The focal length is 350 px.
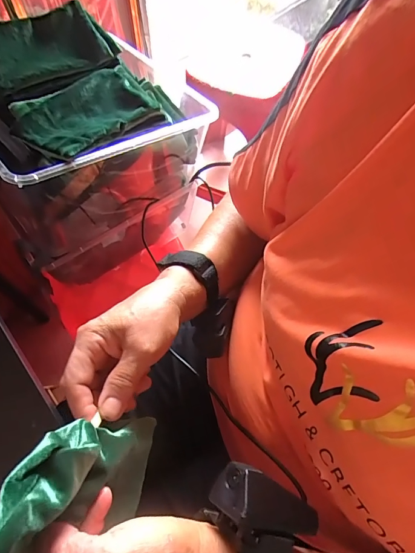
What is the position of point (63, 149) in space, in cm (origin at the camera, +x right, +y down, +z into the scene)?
(-15.6, -13.3, 39.4)

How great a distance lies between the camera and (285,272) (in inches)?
9.84

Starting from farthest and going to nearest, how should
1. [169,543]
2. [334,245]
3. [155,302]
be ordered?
[155,302] > [334,245] > [169,543]

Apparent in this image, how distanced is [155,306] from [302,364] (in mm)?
124

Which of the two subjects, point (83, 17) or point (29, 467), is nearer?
point (29, 467)

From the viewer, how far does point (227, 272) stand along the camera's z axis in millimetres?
366

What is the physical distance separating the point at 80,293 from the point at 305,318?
49.3 centimetres

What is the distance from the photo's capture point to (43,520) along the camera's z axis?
6.09 inches

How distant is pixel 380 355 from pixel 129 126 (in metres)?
0.40

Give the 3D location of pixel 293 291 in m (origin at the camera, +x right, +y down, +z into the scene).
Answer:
(0.057, 0.012, 0.242)

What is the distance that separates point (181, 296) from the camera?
308 millimetres

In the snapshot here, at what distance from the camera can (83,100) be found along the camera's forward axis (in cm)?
46.4

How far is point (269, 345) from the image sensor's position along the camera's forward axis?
27.7cm

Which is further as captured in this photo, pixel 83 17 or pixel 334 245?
pixel 83 17

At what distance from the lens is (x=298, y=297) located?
0.24 meters

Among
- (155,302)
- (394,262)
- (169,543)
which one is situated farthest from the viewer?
(155,302)

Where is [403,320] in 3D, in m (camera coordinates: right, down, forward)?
(0.105, 0.025, 0.196)

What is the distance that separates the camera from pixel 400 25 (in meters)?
0.19

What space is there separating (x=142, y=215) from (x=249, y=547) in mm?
448

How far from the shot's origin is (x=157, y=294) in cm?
29.8

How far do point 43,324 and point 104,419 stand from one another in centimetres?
90.3

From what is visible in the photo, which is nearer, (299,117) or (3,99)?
(299,117)

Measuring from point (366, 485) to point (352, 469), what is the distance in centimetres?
1.1
